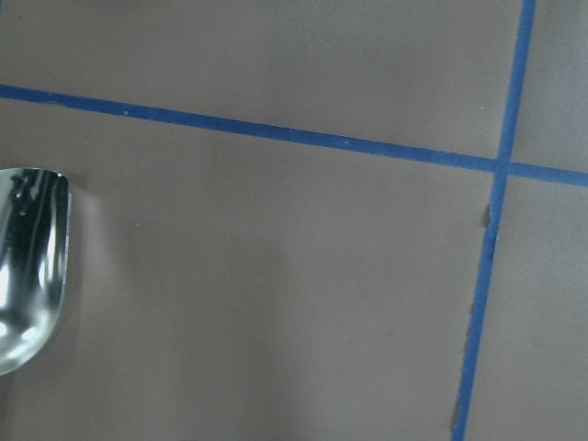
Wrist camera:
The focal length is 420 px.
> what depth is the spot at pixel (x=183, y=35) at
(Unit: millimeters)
Estimated at 323 millimeters.
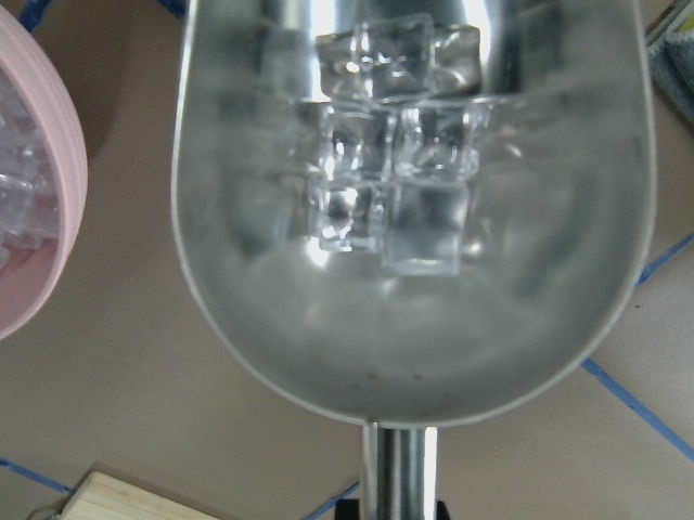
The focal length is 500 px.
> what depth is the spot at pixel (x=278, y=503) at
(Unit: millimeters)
Estimated at 468 millimeters.
